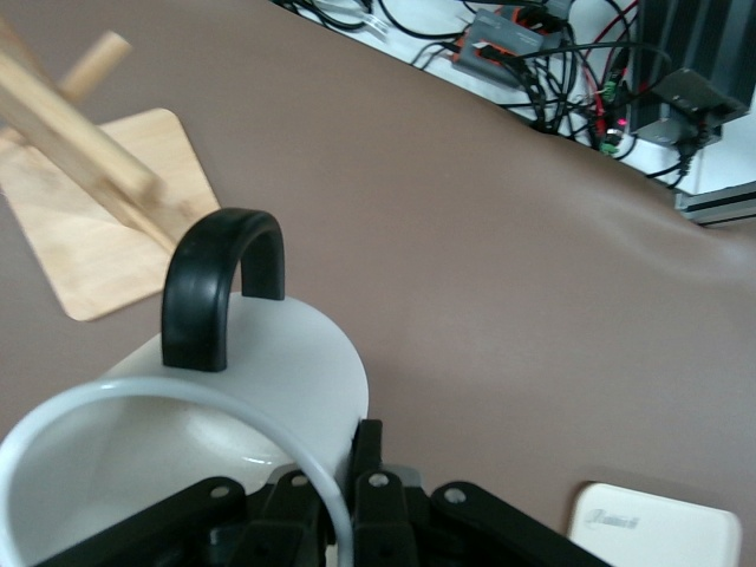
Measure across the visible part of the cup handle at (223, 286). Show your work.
Actual size: about 4.4 cm
Endpoints: (223, 209), (223, 369)
Size in pixels = 369 - 209 = 160 px
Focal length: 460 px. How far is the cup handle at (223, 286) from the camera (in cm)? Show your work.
Depth = focal length * actual size / size in pixels = 460 * 4.4 / 160 = 12.7 cm
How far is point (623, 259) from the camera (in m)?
0.64
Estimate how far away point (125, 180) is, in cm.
13.9
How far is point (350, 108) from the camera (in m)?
0.52
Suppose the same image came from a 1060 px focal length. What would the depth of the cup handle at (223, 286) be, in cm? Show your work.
Depth = focal length * actual size / size in pixels = 1060 * 4.4 / 160 = 29.1 cm
